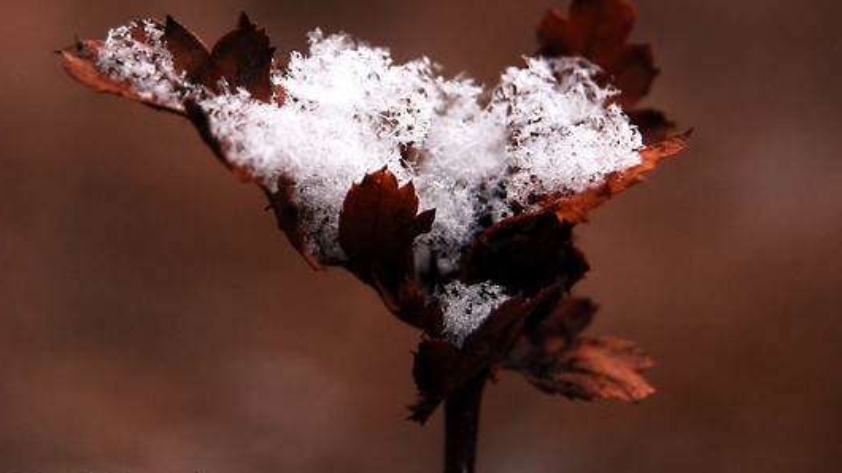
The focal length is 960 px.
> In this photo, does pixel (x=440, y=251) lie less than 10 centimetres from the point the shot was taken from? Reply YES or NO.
YES
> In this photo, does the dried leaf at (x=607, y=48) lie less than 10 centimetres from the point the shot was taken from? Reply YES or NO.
YES
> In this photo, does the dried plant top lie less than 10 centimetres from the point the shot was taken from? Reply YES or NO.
YES
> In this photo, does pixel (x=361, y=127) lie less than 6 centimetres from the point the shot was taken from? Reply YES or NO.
YES
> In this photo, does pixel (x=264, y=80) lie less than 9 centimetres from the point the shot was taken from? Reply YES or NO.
YES
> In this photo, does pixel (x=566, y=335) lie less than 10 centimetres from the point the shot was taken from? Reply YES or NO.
YES
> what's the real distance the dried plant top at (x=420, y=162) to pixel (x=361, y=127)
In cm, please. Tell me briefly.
roughly 0.4 centimetres
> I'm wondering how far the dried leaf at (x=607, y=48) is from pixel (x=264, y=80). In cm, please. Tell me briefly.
Somewhere around 1.9 centimetres.
